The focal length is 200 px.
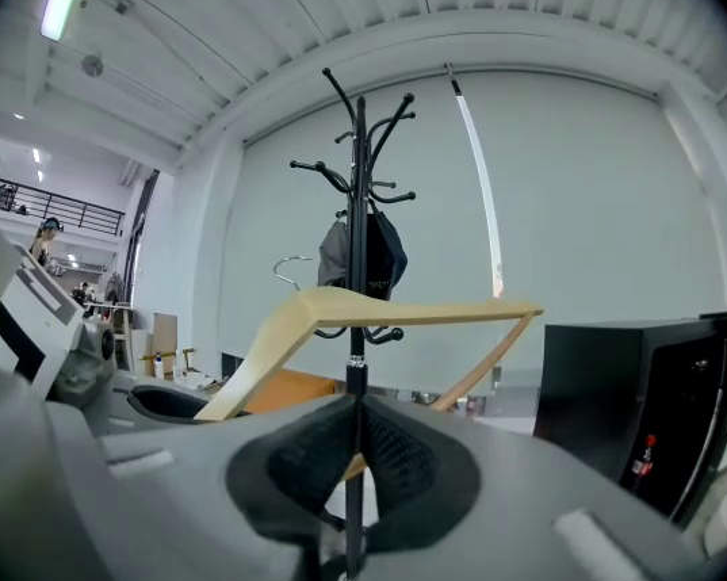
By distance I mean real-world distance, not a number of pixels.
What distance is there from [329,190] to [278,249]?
0.466m

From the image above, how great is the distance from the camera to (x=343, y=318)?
0.168 m

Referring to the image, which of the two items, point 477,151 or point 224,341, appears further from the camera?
point 224,341

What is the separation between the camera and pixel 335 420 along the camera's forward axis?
8.7 cm

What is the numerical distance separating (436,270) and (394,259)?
461mm

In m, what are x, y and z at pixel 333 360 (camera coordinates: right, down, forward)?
(-0.145, 0.344, 0.959)

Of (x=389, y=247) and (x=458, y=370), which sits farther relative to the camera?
(x=458, y=370)

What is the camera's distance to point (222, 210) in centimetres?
137.9

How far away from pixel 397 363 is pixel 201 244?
1.532m

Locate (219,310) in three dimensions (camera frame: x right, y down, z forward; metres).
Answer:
(-1.077, 0.149, 1.342)

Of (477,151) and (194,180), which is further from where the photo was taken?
(194,180)

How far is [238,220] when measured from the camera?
137.4 cm

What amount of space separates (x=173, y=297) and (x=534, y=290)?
2350 millimetres

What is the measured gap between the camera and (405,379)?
826mm

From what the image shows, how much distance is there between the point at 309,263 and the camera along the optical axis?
1.075 m

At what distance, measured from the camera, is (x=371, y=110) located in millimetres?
1057

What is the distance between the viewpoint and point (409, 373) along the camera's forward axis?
32.45 inches
